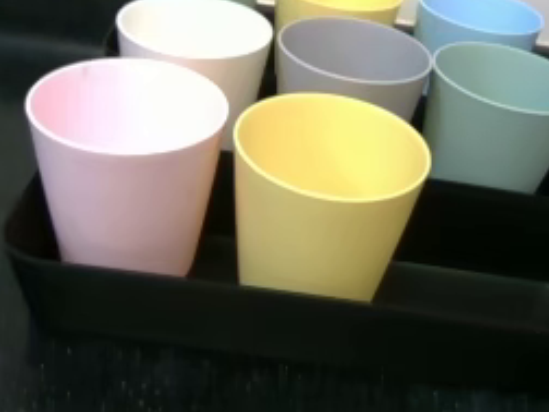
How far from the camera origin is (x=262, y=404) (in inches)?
11.07

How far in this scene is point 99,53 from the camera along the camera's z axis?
521mm

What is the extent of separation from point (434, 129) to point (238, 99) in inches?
4.10

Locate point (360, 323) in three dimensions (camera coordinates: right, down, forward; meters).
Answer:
(0.034, 0.046, 0.278)

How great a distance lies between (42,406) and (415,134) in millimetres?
181

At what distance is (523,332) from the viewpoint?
272mm

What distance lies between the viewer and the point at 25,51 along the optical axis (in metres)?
0.51

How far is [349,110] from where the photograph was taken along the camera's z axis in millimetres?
311

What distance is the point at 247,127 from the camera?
289 mm

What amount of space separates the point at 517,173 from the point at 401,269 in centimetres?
7.8

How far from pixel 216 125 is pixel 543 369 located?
165 millimetres

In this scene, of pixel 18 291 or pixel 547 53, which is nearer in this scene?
pixel 18 291

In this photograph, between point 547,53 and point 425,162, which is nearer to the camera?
point 425,162

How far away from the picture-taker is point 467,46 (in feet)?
1.28

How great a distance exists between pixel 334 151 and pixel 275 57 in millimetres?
74

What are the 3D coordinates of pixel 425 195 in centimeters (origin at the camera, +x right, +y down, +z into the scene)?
(7.3, -0.5, 34.0)

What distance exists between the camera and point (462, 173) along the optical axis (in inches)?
14.46

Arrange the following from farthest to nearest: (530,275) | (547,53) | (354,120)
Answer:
1. (547,53)
2. (530,275)
3. (354,120)

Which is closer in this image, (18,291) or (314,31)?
(18,291)

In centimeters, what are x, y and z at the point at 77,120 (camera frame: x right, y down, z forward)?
(-8.4, -3.6, 30.1)

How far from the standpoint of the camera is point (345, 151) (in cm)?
31.9

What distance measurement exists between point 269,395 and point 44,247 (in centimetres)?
11.6

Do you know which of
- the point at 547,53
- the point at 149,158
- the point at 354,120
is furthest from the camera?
the point at 547,53
